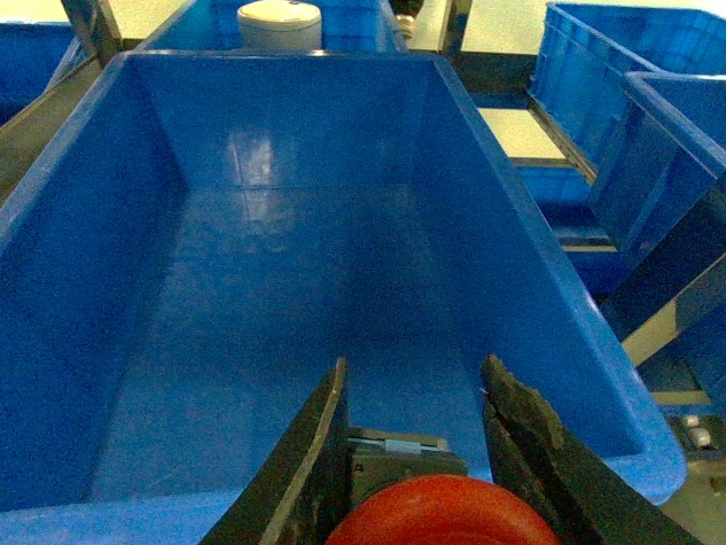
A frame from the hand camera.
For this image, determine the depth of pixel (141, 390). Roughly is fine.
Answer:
16 inches
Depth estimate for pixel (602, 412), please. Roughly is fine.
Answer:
9 inches
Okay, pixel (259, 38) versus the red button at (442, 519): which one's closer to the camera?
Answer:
the red button at (442, 519)
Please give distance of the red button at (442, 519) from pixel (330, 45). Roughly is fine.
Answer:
38 inches
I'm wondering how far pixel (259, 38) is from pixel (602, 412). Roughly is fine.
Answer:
31 inches
